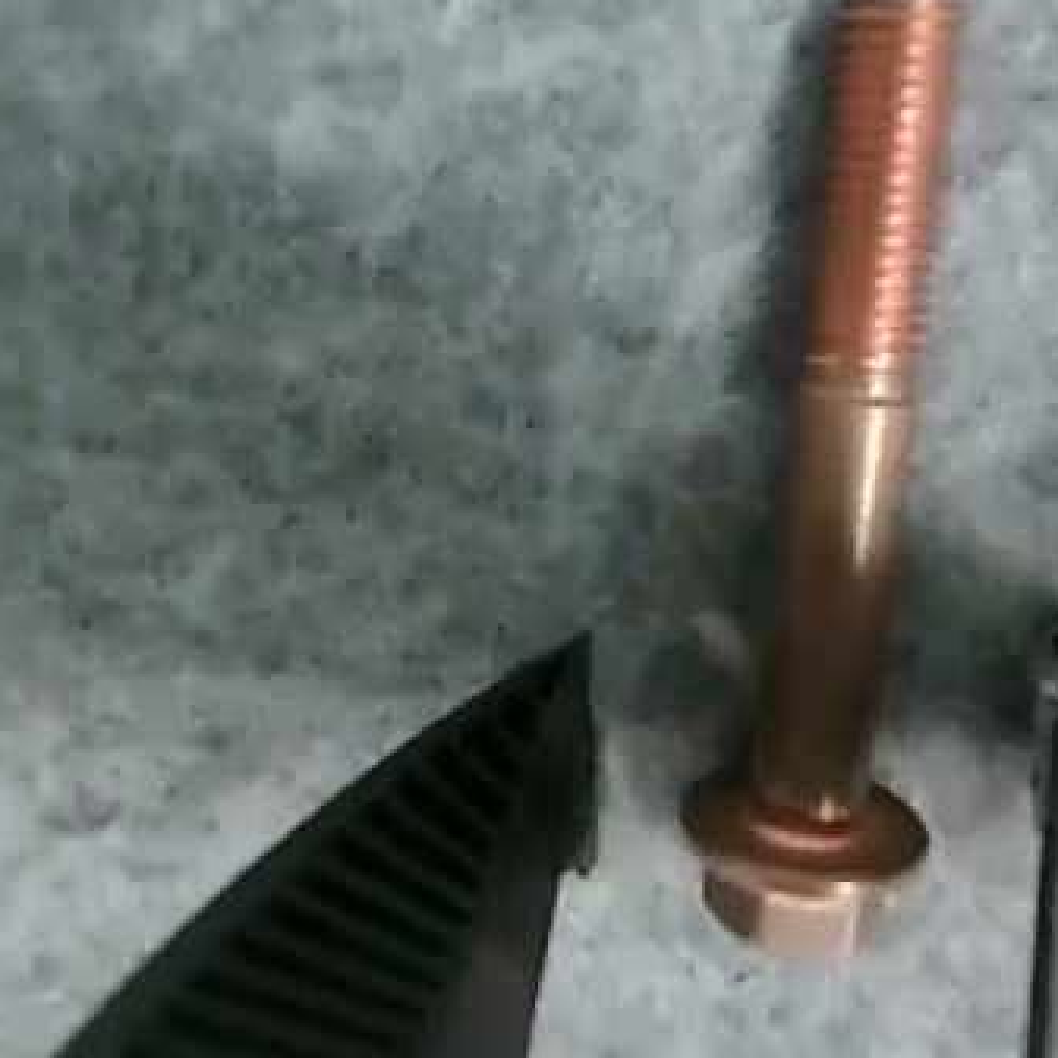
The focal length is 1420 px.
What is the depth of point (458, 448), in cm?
12.7
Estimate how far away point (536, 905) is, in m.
0.111
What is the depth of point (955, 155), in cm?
11.6
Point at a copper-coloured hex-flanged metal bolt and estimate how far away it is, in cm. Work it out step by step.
Location: (804, 842)
Opposite edges: (800, 955), (835, 42)
Size in pixels = sqrt((835 - 800)**2 + (955 - 42)**2) = 914 px
Real size ~ 7.6 cm
Depth = focal length * real size / size in pixels = 1420 * 7.6 / 914 = 11.8 cm
